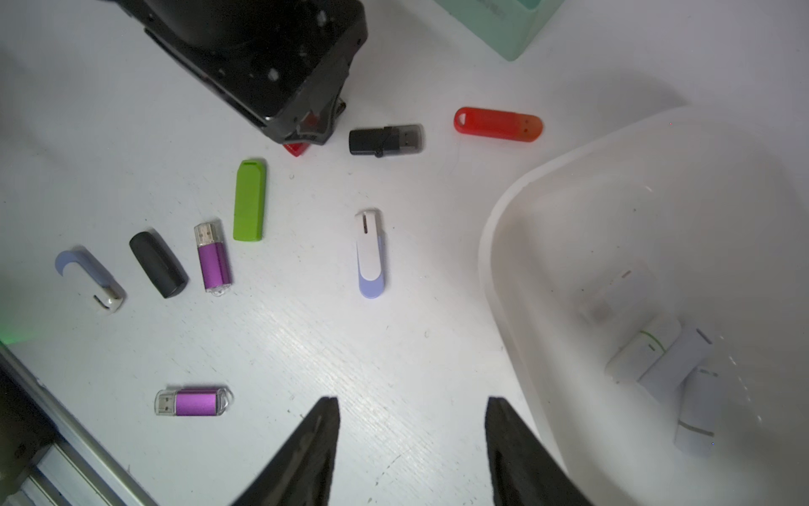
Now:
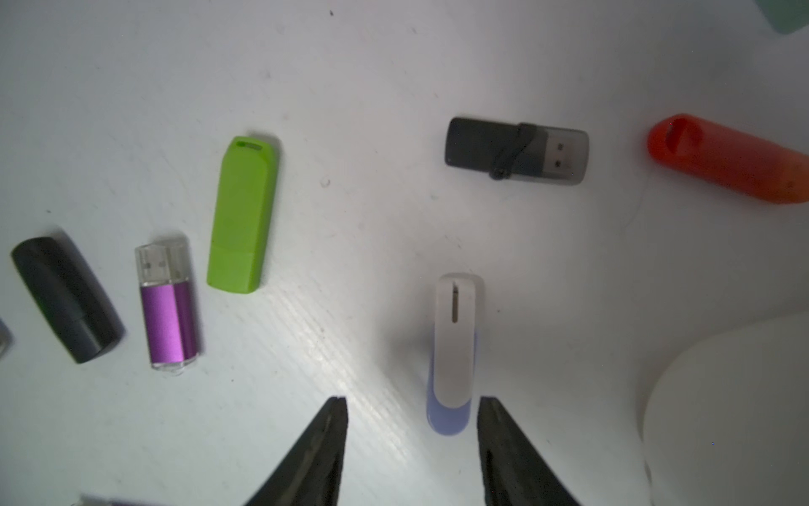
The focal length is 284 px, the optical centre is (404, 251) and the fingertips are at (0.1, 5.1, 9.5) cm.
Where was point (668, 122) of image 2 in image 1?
[459, 112]
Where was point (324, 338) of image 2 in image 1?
[300, 261]
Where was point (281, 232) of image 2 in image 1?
[271, 206]
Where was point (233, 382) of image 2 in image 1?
[251, 296]
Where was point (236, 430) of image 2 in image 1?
[255, 326]
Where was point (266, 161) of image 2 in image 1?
[259, 169]
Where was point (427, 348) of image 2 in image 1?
[355, 251]
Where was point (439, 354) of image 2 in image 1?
[360, 252]
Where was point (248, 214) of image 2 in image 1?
[252, 197]
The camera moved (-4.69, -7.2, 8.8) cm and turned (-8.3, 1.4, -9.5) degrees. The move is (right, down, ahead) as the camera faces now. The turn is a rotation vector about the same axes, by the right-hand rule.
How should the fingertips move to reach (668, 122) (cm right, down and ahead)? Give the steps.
Same point in image 1: (459, 112)
Lens distortion: small
Without the rotation = (459, 112) rotated by (8.3, -1.4, 9.5) degrees = (484, 70)
Parallax in x = 484 − 668 = -184 px
Pixels from centre = 484 − 404 = 80 px
Depth = (focal length × move right − pixels from centre × move ahead) ÷ parallax = (284 × (-4.69) − 80 × 8.8) ÷ (-184) = (-1331.96 − 704) ÷ (-184) = -2035.96 ÷ (-184) = 11.1 cm
Right of the camera ≈ 10.4 cm
Down from the camera ≈ -4.7 cm
From the fingertips = (right, down, depth) − fingertips = (10.4, -4.7, 11.1) − (0.1, 5.1, 9.5) = (10.3, -9.8, 1.6) cm
Would closing now pinch that exact spot? no
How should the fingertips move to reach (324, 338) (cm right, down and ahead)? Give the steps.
Same point in image 1: (300, 261)
Lens distortion: small
Without the rotation = (300, 261) rotated by (8.3, -1.4, 9.5) degrees = (294, 202)
Parallax in y = 202 − 338 = -136 px
Pixels from centre = 202 − 251 = -49 px
Depth = (focal length × move down − pixels from centre × move ahead) ÷ parallax = (284 × (-7.2) − (-49) × 8.8) ÷ (-136) = (-2044.8 − (-431.2)) ÷ (-136) = -1613.6 ÷ (-136) = 11.9 cm
Right of the camera ≈ -3.4 cm
Down from the camera ≈ 3.4 cm
From the fingertips = (right, down, depth) − fingertips = (-3.4, 3.4, 11.9) − (0.1, 5.1, 9.5) = (-3.5, -1.7, 2.4) cm
Would closing now pinch that exact spot? no
